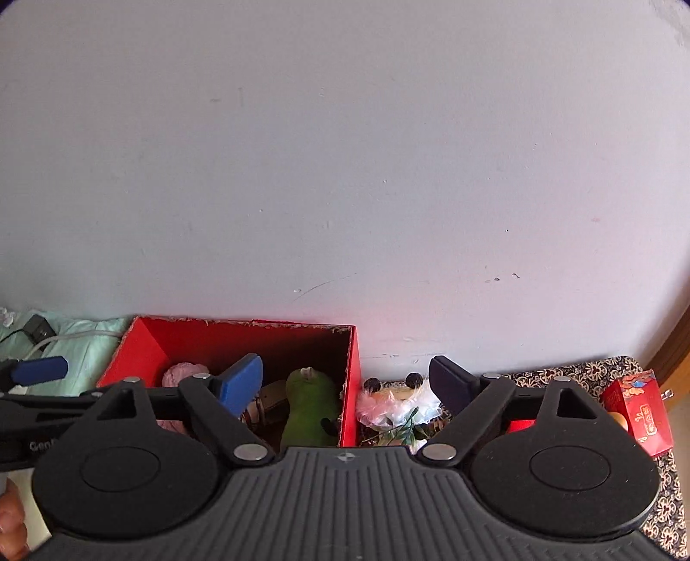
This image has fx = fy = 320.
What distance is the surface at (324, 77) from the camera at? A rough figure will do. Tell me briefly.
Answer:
Depth: 8 in.
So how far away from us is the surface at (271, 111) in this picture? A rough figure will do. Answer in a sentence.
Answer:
Its depth is about 9 in.
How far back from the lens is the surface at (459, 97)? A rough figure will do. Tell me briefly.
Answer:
Estimated at 8 in.
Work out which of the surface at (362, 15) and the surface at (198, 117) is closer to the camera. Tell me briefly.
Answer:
Looks like the surface at (362, 15).
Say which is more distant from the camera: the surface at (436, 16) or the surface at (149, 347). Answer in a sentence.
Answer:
That's the surface at (149, 347).
